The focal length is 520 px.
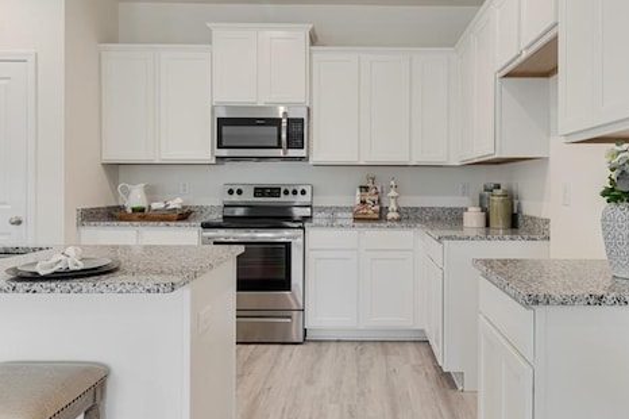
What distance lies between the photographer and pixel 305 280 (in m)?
3.99

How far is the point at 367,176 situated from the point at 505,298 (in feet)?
9.47

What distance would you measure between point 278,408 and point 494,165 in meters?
2.62

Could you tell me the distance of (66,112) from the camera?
3.84 metres

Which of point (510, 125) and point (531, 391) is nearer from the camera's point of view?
point (531, 391)

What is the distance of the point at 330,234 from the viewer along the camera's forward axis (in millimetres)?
3964

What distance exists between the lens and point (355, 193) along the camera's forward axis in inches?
178

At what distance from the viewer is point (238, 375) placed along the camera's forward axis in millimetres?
3353

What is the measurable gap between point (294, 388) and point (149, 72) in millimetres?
2698

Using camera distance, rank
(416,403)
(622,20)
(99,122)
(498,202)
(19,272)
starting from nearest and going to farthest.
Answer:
1. (622,20)
2. (19,272)
3. (416,403)
4. (498,202)
5. (99,122)

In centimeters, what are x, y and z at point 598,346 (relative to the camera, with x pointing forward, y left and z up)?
(138, -77, -37)

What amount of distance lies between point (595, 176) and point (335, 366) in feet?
6.58

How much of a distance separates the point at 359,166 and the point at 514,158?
1.56 metres

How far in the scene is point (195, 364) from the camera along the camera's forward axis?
1.81m

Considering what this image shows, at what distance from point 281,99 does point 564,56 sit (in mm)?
2608

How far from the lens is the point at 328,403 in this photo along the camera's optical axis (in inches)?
113

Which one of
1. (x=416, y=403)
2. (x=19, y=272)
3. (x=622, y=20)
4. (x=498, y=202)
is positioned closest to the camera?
(x=622, y=20)

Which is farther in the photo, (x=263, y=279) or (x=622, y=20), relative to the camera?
(x=263, y=279)

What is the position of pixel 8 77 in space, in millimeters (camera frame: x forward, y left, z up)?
(3859, 2137, 927)

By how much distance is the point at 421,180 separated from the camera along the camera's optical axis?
14.6 ft

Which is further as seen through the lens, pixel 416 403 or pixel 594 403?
pixel 416 403

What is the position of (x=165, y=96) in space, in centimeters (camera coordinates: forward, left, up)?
(425, 117, 89)

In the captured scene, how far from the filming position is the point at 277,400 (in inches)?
115
